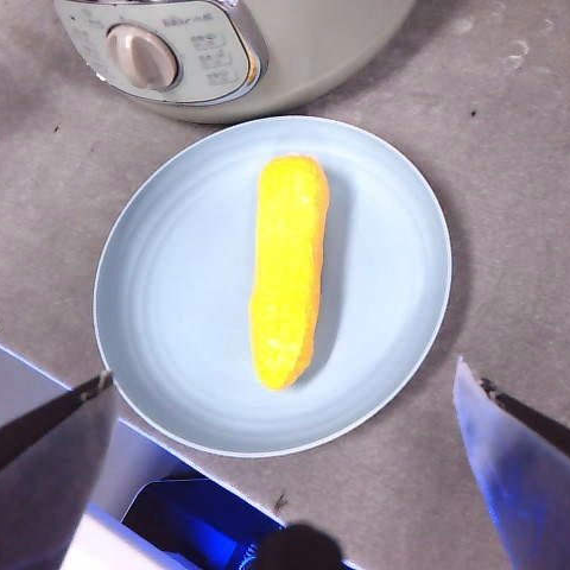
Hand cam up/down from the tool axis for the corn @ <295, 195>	Up.
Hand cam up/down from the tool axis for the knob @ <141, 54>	Up.
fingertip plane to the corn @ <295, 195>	6.6 inches.
